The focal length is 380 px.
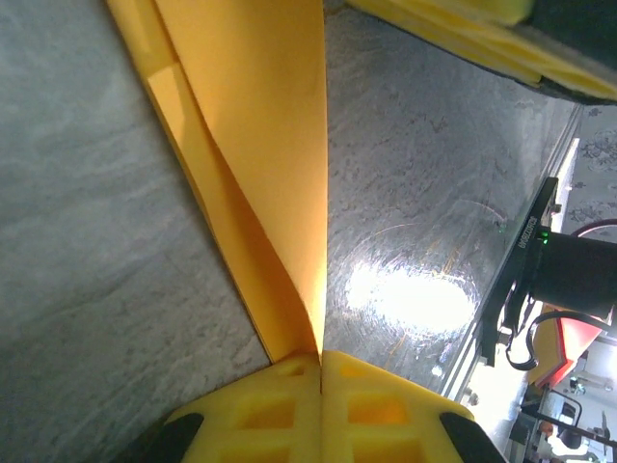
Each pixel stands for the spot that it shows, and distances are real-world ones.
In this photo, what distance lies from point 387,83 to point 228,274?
0.066 metres

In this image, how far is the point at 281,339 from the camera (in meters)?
0.084

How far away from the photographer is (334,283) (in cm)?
10.0

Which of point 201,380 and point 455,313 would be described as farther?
point 455,313

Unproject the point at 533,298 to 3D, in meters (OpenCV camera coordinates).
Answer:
(0.191, 0.057, 0.325)

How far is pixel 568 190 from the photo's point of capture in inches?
21.14

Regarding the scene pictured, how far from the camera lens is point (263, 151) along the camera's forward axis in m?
0.067

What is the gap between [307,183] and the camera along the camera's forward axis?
0.077 meters

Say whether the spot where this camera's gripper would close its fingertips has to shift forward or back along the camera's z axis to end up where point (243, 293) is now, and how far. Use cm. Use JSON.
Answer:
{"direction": "back", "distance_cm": 2.0}

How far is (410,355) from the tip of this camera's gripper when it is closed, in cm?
8.0

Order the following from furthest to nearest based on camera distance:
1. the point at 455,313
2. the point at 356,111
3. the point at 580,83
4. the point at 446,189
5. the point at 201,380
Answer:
the point at 455,313, the point at 446,189, the point at 356,111, the point at 201,380, the point at 580,83

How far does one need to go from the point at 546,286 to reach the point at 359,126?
29.2 cm

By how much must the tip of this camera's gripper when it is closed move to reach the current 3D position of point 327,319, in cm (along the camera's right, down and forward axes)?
(0.2, -1.2, 0.8)

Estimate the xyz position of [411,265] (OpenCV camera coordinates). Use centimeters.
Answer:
(3.6, 1.2, 14.0)

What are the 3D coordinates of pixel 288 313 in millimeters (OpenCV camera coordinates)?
(-5, 18, 82)

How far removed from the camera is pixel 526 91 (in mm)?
227

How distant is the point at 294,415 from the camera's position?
0.064 meters

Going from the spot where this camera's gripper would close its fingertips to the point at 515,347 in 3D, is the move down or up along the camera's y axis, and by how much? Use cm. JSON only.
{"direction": "down", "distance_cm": 5.1}

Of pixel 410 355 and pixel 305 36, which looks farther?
pixel 410 355

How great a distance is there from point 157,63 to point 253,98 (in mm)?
16

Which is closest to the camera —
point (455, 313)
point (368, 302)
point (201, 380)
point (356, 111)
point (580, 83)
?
point (580, 83)

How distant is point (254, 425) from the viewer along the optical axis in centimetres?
7.0

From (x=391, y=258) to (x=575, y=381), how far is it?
3.962 meters

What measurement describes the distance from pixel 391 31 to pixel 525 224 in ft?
0.928

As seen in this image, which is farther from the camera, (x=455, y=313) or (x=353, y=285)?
(x=455, y=313)

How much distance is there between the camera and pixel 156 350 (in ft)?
0.201
